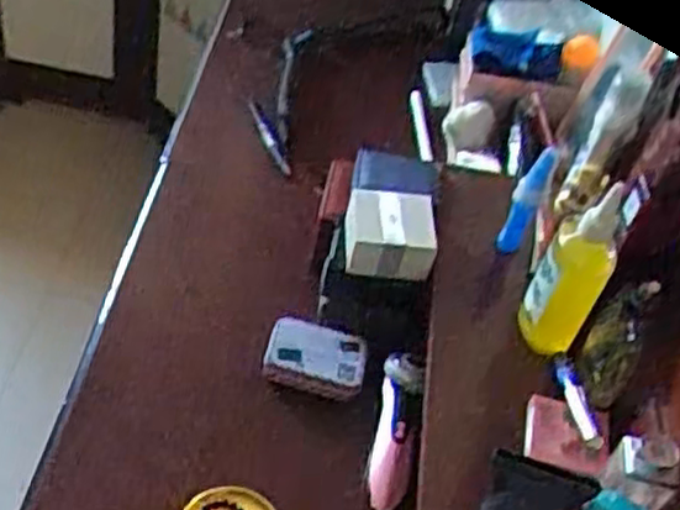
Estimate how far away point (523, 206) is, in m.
0.83
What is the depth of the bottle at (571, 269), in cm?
73.7
